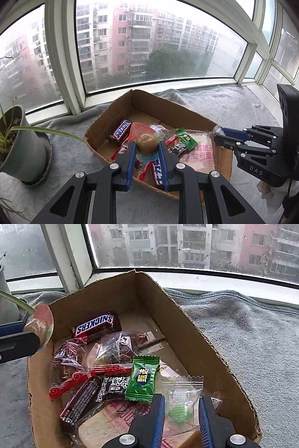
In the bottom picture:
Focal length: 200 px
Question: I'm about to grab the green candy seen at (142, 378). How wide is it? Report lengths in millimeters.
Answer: I'd put it at 21 mm.

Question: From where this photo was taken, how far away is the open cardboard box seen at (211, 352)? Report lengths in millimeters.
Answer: Maybe 179 mm.

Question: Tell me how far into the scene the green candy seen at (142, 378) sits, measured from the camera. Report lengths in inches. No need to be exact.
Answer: The depth is 7 in.

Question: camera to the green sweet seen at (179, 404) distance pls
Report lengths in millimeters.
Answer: Looks like 145 mm.

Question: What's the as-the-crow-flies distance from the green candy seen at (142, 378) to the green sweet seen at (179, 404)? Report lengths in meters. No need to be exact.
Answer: It's about 0.05 m.

